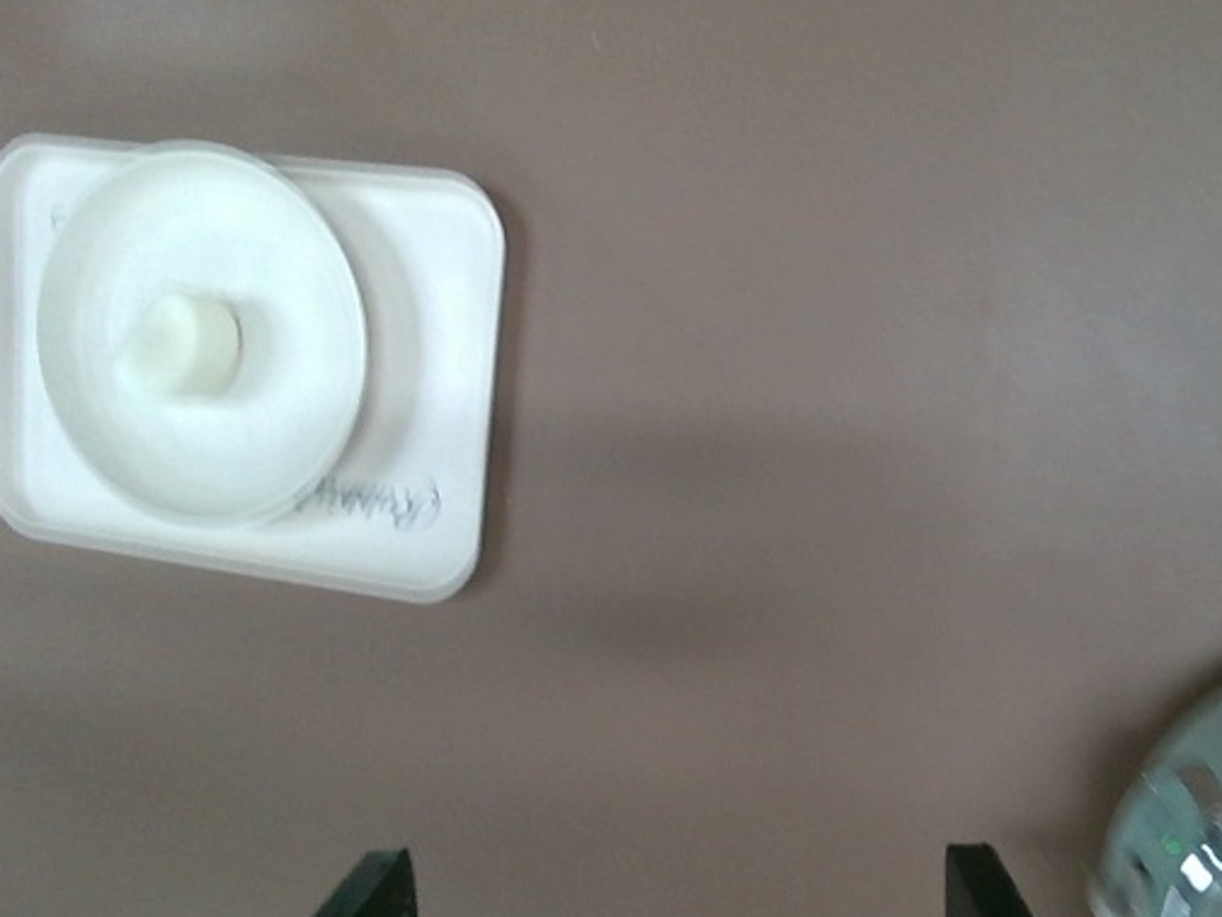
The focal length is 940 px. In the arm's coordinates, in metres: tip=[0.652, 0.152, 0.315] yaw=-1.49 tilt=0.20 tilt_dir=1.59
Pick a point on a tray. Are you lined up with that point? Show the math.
Tray: pixel (420, 547)
Spot straight below the gripper: (839, 579)
Offset right in the picture ≈ -0.226 m
Offset up in the picture ≈ 0.014 m
Picture right, in the arm's axes = (cos(yaw), sin(yaw)) = (cos(-1.49), sin(-1.49)) = (0.081, -0.997)
Picture up, in the arm's axes = (-sin(yaw), cos(yaw)) = (0.997, 0.081)
Move = offset right * picture right + offset up * picture up = -0.226 * (0.081, -0.997) + 0.014 * (0.997, 0.081) = (-0.004, 0.226) m
New position = tip + move = (0.652, 0.152) + (-0.004, 0.226) = (0.648, 0.378) m
Length of the move = sqrt((-0.004)^2 + 0.226^2) = 0.226 m
Lined up (within 0.02 m)? 0.226 >= 0.02, so no
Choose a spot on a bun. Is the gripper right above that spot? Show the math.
Bun: pixel (197, 340)
Spot straight below the gripper: (839, 579)
Offset right in the picture ≈ -0.323 m
Offset up in the picture ≈ 0.123 m
Picture right, in the arm's axes = (cos(yaw), sin(yaw)) = (cos(-1.49), sin(-1.49)) = (0.081, -0.997)
Picture up, in the arm's axes = (-sin(yaw), cos(yaw)) = (0.997, 0.081)
Move = offset right * picture right + offset up * picture up = -0.323 * (0.081, -0.997) + 0.123 * (0.997, 0.081) = (0.096, 0.332) m
New position = tip + move = (0.652, 0.152) + (0.096, 0.332) = (0.748, 0.484) m
Length of the move = sqrt(0.096^2 + 0.332^2) = 0.346 m
Lined up (within 0.02 m)? 0.346 >= 0.02, so no
